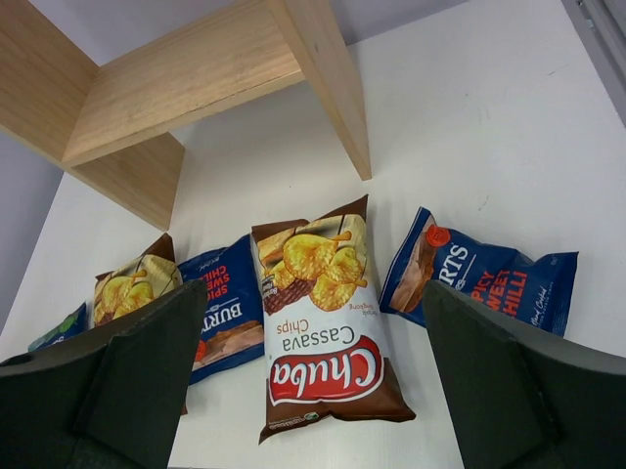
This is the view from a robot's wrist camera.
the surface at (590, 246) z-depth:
0.419 metres
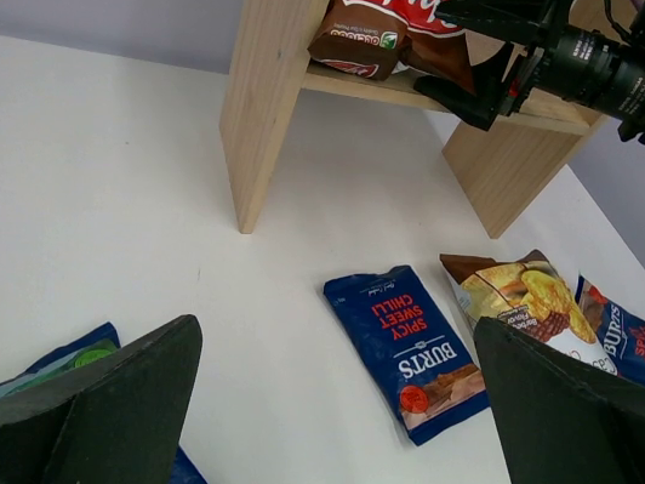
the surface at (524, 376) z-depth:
0.108 metres
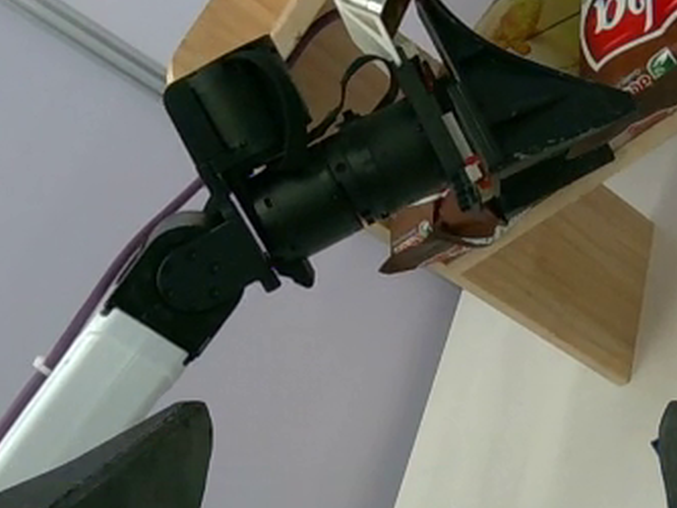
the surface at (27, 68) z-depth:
1.067 metres
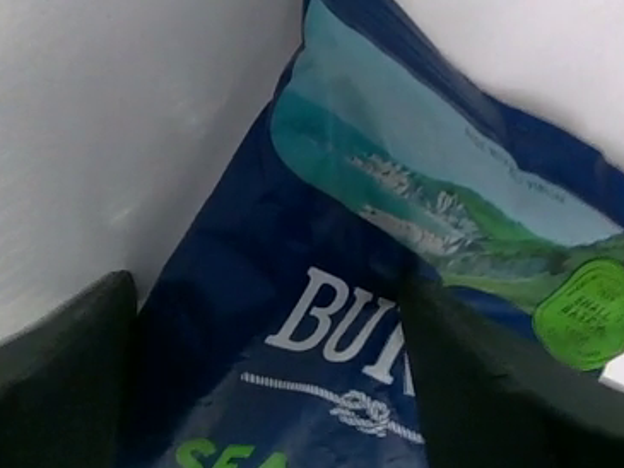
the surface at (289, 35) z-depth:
0.144 metres
